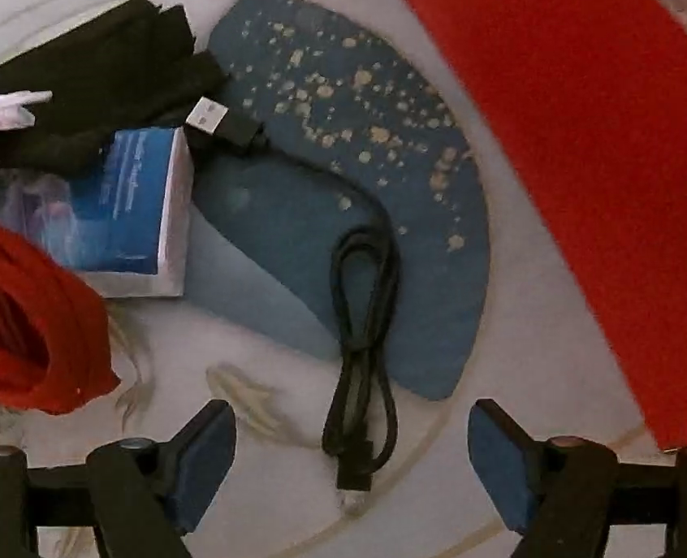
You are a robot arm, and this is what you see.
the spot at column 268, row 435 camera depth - 18.2 cm
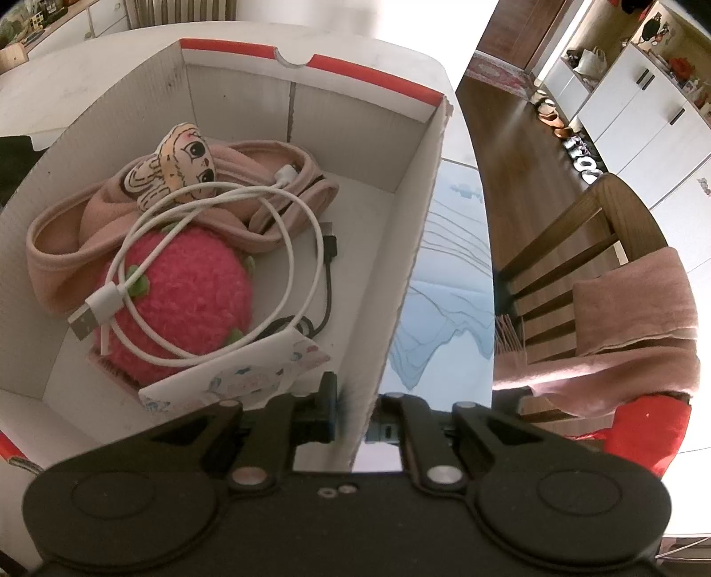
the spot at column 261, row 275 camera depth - 22.0 cm
